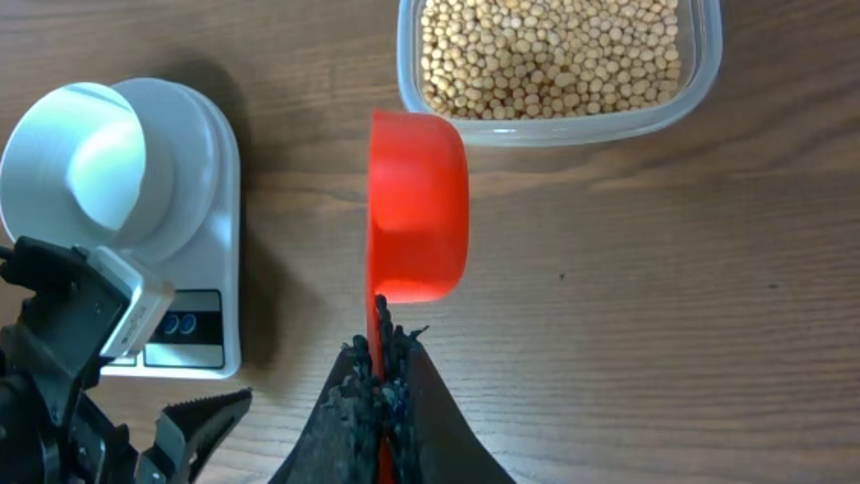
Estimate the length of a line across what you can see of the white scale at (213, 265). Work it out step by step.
Real size ≈ 15.3 cm
Opposite edges: (3, 228), (241, 228)
Apparent size = 241 − 3 = 238 px
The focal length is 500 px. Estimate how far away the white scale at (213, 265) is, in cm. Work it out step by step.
Distance from the camera = focal length × real size / apparent size = 500 × 15.3 / 238 = 32.1 cm
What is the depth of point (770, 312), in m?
0.27
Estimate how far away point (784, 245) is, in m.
0.28
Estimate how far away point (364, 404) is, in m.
0.08
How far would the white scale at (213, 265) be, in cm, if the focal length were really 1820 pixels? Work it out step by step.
Distance from the camera = focal length × real size / apparent size = 1820 × 15.3 / 238 = 117.0 cm
